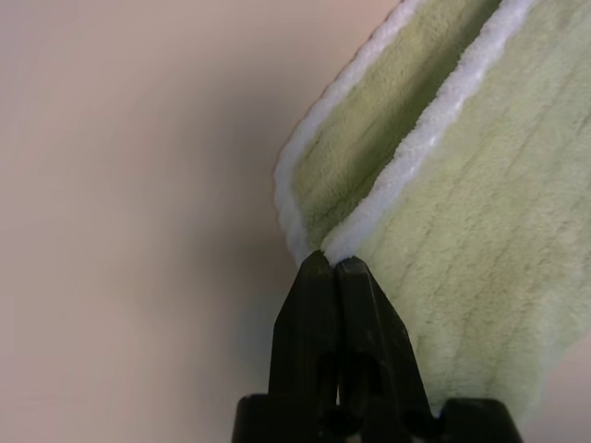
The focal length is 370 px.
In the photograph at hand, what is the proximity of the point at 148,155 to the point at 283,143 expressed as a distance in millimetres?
57

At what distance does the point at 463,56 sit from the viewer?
12.7cm

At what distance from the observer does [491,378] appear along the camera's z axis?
0.13 metres

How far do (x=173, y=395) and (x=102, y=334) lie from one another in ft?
0.13

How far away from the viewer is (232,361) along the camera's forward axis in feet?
0.49

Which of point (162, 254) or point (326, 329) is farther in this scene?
point (162, 254)

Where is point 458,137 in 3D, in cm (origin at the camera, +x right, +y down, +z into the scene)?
(5.9, -3.1, 13.1)

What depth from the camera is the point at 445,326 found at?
132 mm

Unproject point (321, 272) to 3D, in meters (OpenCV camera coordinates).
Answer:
(0.007, 0.013, 0.099)

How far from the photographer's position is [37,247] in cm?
15.9

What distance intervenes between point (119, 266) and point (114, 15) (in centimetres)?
10.6

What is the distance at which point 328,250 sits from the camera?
0.11 metres

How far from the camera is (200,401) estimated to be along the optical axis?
15.1 centimetres

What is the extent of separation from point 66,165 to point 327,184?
11.3 centimetres

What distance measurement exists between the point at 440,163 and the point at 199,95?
9.8 cm

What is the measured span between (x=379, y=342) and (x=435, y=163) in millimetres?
77

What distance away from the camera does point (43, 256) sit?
0.16 m

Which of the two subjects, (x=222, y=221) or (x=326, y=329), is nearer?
(x=326, y=329)

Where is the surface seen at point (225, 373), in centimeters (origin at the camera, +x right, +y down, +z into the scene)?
(-2.8, 6.0, 14.9)

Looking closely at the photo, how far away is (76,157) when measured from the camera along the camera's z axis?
0.16 meters
